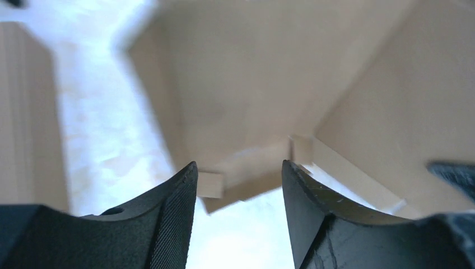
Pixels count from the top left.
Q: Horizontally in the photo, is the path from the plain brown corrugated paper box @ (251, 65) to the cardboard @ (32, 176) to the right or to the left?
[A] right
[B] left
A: [B]
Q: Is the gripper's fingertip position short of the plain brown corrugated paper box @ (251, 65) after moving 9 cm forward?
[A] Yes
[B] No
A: [B]
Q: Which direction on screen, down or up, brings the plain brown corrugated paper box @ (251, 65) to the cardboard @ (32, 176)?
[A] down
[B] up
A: [A]
